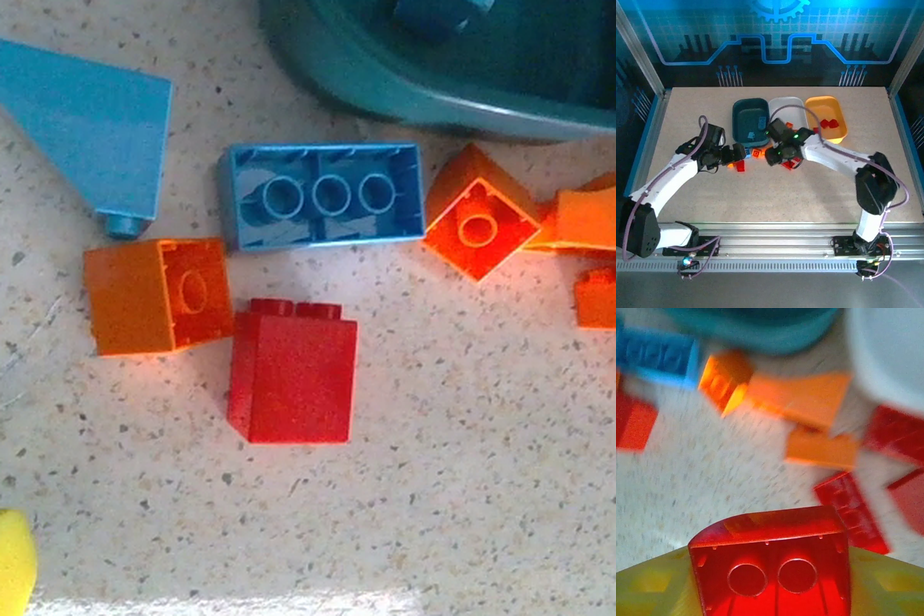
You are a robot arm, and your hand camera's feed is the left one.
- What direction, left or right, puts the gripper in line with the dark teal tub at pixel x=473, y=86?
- The dark teal tub at pixel x=473, y=86? right.
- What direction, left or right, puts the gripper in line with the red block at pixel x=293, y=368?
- The red block at pixel x=293, y=368? left.
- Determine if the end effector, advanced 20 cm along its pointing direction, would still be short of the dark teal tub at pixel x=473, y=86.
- Nope.
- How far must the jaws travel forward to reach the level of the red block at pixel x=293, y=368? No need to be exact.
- Still 8 cm.
